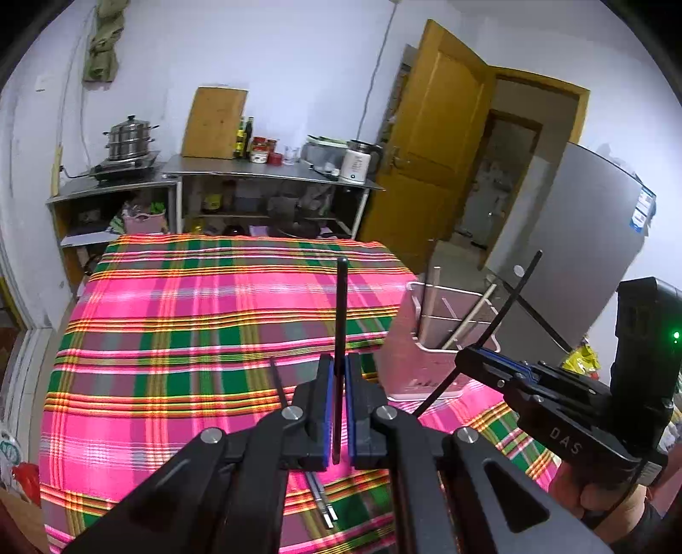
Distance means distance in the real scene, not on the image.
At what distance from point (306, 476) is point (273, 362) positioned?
0.533 feet

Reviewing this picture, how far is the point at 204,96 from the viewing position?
1.018 m

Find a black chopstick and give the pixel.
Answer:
(342, 307)

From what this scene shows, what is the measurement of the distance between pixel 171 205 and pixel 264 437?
1.258m

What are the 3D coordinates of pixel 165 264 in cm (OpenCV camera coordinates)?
(-34.7, -5.7, 44.7)

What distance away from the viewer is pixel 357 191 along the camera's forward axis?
60.74 inches

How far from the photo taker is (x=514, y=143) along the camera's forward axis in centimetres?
237.6

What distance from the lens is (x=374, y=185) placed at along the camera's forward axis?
142.3 centimetres

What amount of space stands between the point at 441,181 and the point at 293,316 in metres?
1.744

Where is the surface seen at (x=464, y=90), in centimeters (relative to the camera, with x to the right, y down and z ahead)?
(87.6, -139.0, 123.7)

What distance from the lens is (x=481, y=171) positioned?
2.958 m

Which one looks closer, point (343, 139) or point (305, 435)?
point (305, 435)

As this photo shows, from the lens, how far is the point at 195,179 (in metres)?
1.193

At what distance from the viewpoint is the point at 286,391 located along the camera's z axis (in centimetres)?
31.7

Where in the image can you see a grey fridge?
(589, 239)

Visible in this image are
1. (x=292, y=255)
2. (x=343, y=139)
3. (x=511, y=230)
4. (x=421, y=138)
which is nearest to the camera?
(x=292, y=255)

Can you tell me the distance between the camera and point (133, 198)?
919 millimetres

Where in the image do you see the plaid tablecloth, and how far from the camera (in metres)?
(192,324), 0.355 metres

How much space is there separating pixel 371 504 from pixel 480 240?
4.216 m

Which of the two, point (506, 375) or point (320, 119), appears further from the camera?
point (320, 119)
